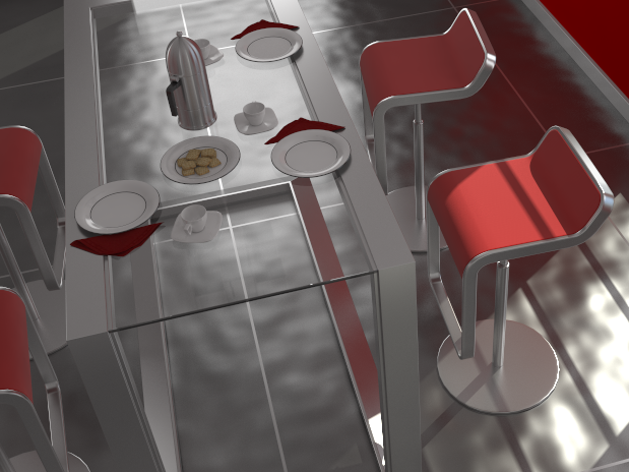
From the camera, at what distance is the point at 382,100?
3.10 m

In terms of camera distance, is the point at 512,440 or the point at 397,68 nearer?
the point at 512,440

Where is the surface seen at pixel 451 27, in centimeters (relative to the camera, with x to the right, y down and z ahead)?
(52, -78, 336)

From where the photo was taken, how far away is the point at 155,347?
3.28 meters

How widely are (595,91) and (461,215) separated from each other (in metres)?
2.05

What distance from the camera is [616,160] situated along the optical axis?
3.89 m

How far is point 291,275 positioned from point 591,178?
96cm

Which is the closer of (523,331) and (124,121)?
(124,121)

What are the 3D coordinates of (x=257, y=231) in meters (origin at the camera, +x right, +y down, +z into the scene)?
(-0.14, -0.01, 2.23)

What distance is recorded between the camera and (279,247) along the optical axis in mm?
2176

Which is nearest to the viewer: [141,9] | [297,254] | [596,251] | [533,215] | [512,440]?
[297,254]

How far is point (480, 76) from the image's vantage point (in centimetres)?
306

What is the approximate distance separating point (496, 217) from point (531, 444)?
79cm

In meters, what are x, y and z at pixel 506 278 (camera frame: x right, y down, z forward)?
(0.60, 0.13, 2.81)

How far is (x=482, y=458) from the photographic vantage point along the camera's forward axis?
9.32ft

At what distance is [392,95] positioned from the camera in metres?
3.10

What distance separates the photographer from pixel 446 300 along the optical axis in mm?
2960

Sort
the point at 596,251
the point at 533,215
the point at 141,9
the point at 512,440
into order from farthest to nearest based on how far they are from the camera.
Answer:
the point at 596,251
the point at 141,9
the point at 512,440
the point at 533,215

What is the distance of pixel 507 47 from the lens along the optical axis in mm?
4686

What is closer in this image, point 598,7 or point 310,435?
point 310,435

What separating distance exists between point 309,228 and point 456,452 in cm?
107

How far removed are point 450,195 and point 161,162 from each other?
0.85m

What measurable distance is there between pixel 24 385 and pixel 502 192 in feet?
4.66
